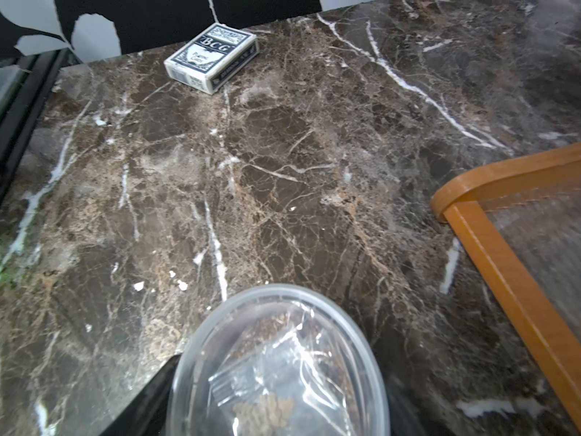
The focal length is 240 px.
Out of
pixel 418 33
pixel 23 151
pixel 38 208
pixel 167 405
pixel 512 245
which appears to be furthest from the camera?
pixel 418 33

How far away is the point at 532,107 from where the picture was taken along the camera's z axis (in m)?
0.232

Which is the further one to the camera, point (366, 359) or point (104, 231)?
point (104, 231)

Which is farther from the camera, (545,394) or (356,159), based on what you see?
(356,159)

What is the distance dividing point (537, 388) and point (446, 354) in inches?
1.62

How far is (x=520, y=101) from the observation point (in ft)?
0.776

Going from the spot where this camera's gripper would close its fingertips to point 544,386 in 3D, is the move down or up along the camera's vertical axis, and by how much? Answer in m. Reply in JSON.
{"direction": "down", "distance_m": 0.026}

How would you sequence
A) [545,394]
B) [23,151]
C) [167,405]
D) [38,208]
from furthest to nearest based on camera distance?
[23,151] → [38,208] → [545,394] → [167,405]

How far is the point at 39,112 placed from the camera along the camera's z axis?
0.868ft

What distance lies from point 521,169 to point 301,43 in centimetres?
26.7

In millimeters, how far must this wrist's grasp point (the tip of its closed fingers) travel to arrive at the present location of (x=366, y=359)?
35

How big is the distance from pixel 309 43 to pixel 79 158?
0.284 m

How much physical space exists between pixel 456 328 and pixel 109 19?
0.510 meters

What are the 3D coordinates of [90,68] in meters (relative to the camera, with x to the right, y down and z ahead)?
(-0.264, -0.183, 0.308)

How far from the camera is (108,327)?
0.481 feet

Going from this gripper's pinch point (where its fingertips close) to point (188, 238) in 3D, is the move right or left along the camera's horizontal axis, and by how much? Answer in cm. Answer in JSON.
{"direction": "left", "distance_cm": 7.1}

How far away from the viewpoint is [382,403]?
7.4 centimetres

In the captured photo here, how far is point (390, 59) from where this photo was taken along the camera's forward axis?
28.2cm

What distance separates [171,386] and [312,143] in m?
0.194

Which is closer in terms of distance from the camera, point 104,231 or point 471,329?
point 471,329

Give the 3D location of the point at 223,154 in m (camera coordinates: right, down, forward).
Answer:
(-0.062, -0.054, 0.220)

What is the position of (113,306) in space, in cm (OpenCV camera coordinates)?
(-11.8, 5.5, 15.3)

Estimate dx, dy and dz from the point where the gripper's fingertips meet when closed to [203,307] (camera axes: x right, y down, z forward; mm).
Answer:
(-50, 1, 58)

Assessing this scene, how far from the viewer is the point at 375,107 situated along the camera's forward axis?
0.243 metres

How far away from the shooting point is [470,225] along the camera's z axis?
0.487ft

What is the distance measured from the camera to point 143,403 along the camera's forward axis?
2.47 inches

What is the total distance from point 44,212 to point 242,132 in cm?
18.2
